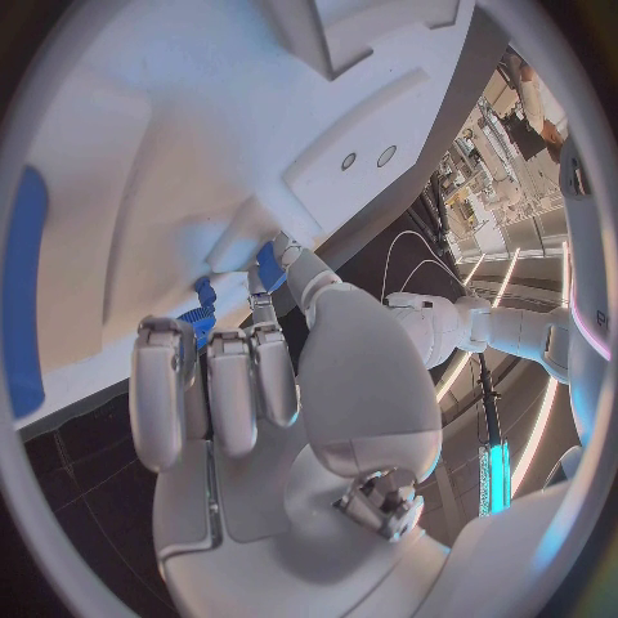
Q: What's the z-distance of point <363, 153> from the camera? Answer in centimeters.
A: roughly 10 cm
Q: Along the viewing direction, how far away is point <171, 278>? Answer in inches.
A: roughly 4 in
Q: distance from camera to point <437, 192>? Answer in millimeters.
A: roughly 479 mm
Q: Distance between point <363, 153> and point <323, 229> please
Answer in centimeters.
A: roughly 9 cm
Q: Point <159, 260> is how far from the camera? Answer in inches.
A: roughly 3 in
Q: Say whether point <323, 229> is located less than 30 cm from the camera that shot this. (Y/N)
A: Y
